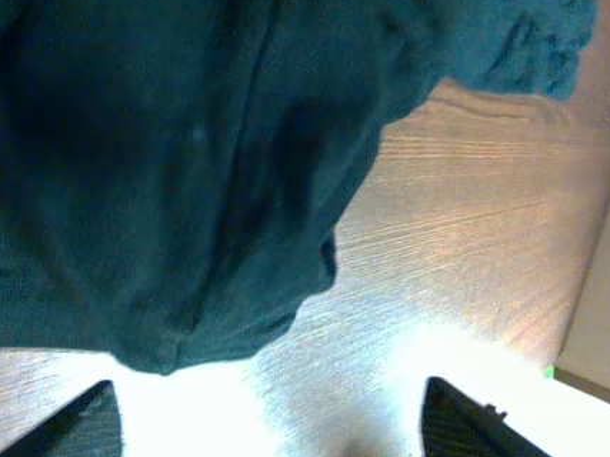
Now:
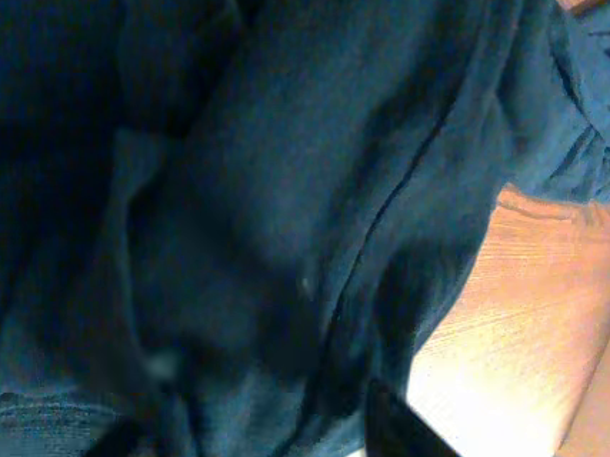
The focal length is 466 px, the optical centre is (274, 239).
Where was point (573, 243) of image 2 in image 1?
[536, 143]
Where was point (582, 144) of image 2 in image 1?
[518, 34]
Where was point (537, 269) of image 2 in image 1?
[498, 169]
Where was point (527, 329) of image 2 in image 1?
[498, 231]
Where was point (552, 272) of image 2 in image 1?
[516, 172]
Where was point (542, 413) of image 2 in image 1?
[531, 319]
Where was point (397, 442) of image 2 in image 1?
on the gripper
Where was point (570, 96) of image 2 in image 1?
out of view
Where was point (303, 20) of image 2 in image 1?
out of view
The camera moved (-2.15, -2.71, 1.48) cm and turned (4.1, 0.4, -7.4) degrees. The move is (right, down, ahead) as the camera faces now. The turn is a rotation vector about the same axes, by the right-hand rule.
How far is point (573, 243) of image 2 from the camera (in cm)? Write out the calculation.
Match in image 1: (536, 143)
Lens distortion: small
Without the rotation = (536, 143) rotated by (-4.1, -0.4, 7.4) degrees = (537, 211)
Disparity in x = 537 − 573 = -36 px
Pixels from centre = 537 − 274 = 263 px
Depth = (focal length × move right − pixels from centre × move ahead) ÷ disparity = (466 × (-2.15) − 263 × 1.48) ÷ (-36) = (-1001.9 − 389.24) ÷ (-36) = -1391.14 ÷ (-36) = 38.6 cm
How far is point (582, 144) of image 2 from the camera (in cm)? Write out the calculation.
Match in image 1: (518, 34)
Lens distortion: small
Without the rotation = (518, 34) rotated by (-4.1, -0.4, 7.4) degrees = (529, 105)
Disparity in x = 529 − 582 = -53 px
Pixels from centre = 529 − 274 = 255 px
Depth = (focal length × move right − pixels from centre × move ahead) ÷ disparity = (466 × (-2.15) − 255 × 1.48) ÷ (-53) = (-1001.9 − 377.4) ÷ (-53) = -1379.3 ÷ (-53) = 26.0 cm
